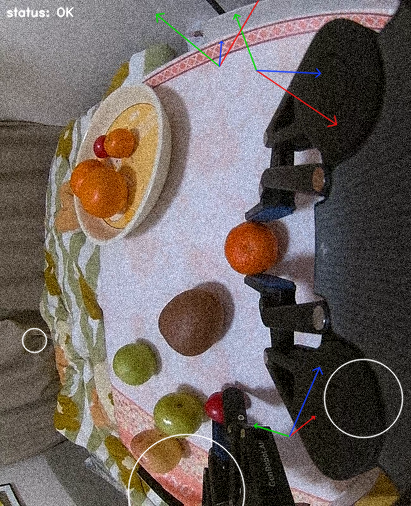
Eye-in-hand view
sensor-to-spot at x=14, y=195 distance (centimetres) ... 102.9
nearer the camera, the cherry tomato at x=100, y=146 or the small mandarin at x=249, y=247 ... small mandarin
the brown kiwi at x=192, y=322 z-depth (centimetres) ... 17.6
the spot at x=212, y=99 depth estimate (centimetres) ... 19.0
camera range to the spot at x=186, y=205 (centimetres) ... 21.7
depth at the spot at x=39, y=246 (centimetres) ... 119.3
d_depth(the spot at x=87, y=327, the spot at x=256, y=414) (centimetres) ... 57.8
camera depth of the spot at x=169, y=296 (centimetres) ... 23.8
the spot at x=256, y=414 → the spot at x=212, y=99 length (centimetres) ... 29.8
